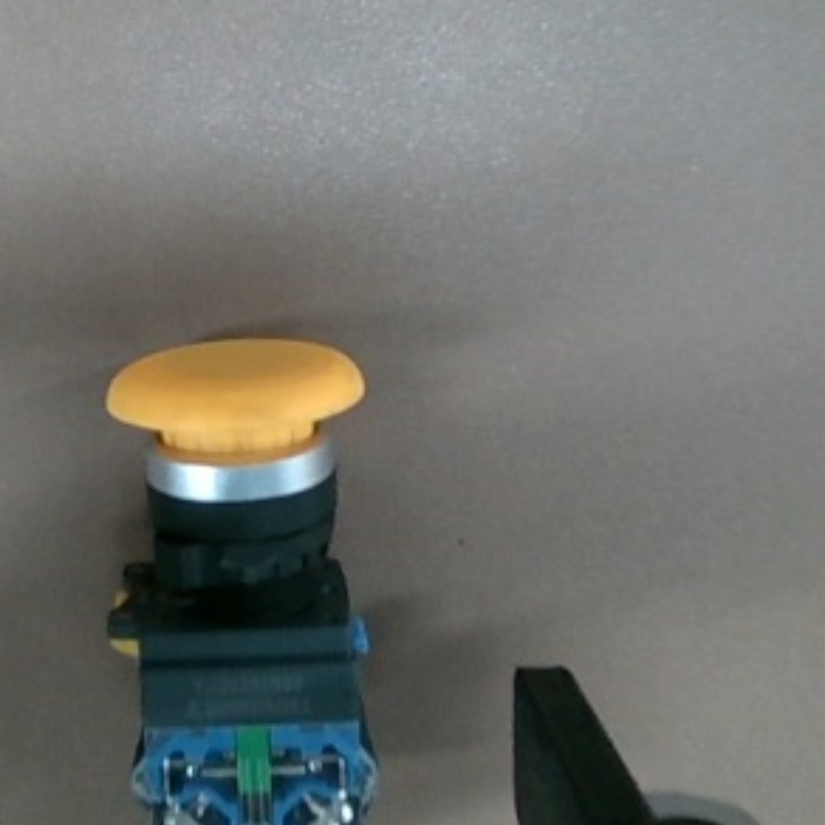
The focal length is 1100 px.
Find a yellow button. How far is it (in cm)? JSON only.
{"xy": [221, 399], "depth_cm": 16.6}
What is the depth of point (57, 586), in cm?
19.2
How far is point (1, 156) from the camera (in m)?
0.183
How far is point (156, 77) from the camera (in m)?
0.182
